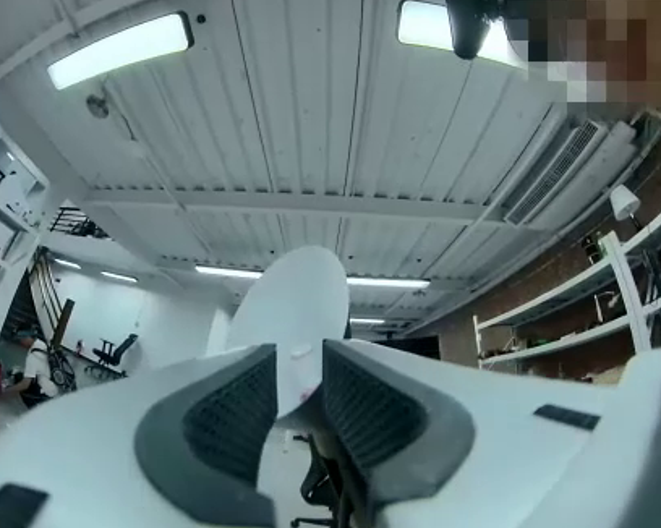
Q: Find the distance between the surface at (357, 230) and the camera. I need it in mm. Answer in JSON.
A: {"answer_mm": 3091}
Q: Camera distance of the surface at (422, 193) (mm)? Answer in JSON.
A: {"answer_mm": 2389}
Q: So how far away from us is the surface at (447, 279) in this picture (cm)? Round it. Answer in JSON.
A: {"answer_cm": 453}
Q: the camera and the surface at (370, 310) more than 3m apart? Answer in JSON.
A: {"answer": true}
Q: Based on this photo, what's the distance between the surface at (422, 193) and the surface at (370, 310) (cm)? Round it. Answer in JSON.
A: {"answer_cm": 399}
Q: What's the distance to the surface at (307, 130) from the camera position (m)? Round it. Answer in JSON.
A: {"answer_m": 1.73}
